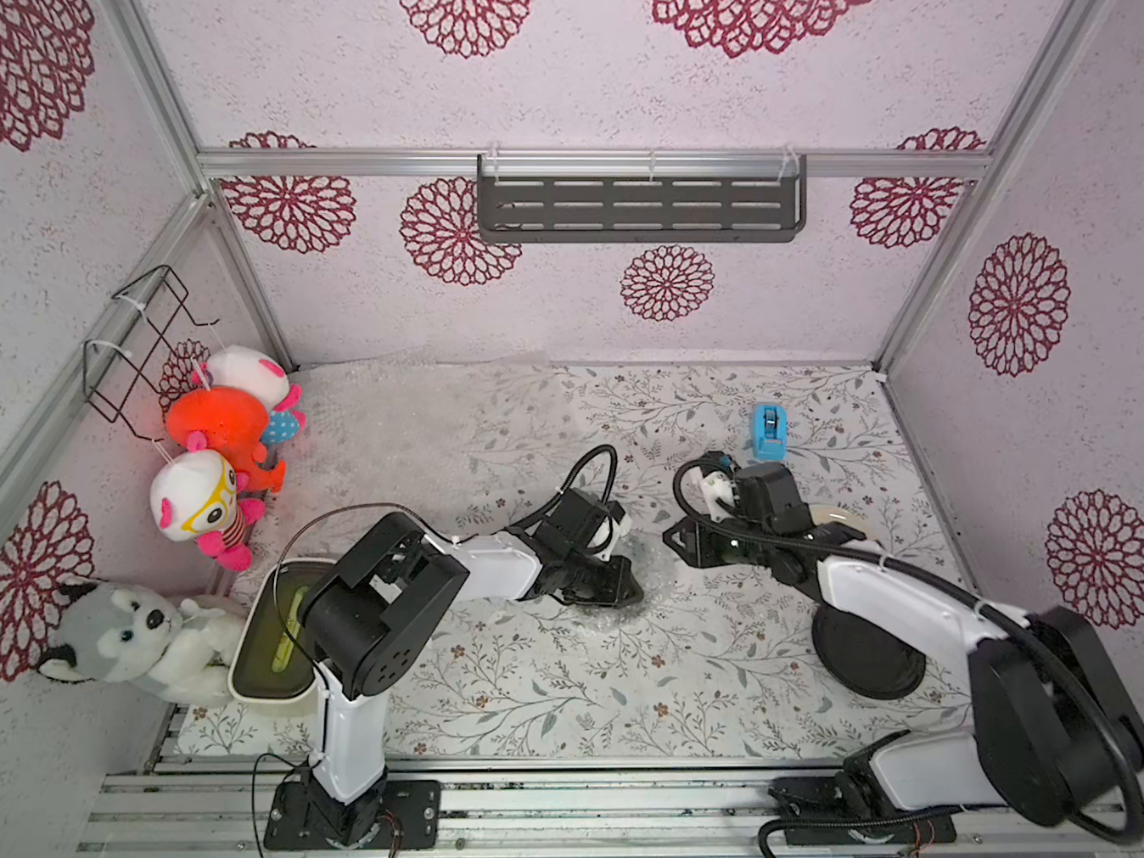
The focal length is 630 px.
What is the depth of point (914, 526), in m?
1.017
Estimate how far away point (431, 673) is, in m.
0.867
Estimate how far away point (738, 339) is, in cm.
125.5
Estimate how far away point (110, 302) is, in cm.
78.7
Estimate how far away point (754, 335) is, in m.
1.244
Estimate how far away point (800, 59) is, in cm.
85.7
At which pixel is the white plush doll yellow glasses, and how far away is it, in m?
(193, 496), 0.814 m
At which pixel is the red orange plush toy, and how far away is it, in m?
(225, 421), 0.898 m
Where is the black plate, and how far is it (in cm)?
(860, 671), 84.2 cm
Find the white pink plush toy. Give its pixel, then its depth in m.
(252, 371), 0.961 m
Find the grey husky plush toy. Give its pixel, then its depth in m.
(182, 652), 0.772 m
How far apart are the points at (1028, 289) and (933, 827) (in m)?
0.734
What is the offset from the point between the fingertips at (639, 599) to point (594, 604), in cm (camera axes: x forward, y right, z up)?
-7.7, -7.0, 1.4
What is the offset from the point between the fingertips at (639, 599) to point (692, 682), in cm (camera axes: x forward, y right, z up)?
-6.0, 6.4, -9.7
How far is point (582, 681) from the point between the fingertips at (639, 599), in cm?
14.2
